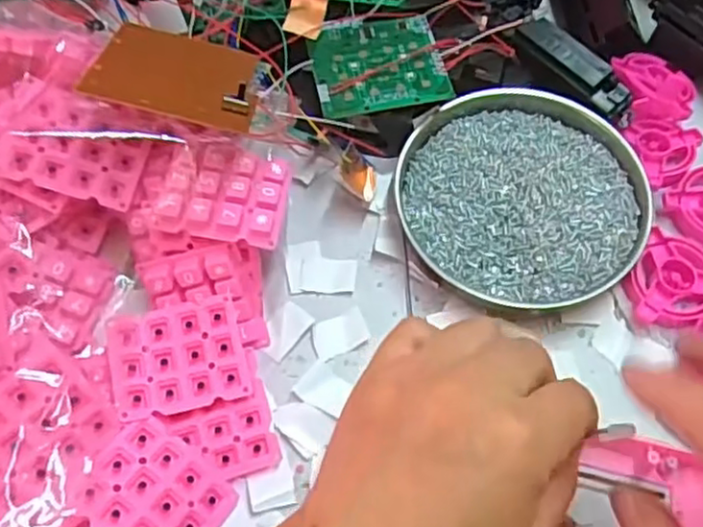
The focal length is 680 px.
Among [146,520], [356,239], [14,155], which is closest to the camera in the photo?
[146,520]

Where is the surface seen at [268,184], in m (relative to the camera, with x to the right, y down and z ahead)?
(-0.040, -0.038, 0.337)

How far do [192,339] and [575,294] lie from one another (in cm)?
19.3

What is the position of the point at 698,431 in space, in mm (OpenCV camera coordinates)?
(98, 48, 186)

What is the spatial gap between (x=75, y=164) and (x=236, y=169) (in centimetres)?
7.5

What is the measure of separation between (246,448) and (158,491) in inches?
1.66

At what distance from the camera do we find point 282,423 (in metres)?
0.338

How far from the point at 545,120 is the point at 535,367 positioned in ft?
0.679

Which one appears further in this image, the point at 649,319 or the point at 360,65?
the point at 360,65

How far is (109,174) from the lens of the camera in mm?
339

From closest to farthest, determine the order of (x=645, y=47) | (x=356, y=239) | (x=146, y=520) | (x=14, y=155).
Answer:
(x=146, y=520), (x=14, y=155), (x=356, y=239), (x=645, y=47)

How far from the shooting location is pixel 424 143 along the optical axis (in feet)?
1.287

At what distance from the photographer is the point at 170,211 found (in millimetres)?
324

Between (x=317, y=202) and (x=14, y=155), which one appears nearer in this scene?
(x=14, y=155)

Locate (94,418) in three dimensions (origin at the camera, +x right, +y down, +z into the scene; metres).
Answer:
(-0.112, 0.068, 0.310)

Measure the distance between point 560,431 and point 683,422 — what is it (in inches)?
1.57

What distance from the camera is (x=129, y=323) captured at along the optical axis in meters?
0.331

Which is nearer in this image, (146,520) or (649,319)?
(146,520)

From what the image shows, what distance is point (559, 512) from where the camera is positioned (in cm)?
24.2

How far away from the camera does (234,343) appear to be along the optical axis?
33.3 centimetres

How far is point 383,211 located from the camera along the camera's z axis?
38.5 centimetres

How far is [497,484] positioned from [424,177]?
0.210 meters

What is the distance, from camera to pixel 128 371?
1.068ft
